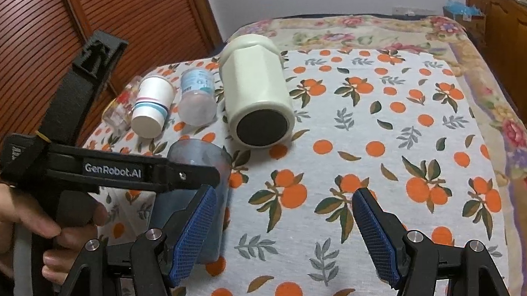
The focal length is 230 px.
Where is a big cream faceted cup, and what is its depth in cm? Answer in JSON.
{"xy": [259, 97], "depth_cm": 21.4}
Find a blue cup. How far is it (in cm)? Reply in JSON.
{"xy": [200, 151], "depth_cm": 19.2}
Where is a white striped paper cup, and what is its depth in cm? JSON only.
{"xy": [152, 108], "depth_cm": 29.6}
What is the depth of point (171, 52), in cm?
105.9
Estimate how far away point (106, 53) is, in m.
0.117
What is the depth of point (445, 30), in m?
0.901
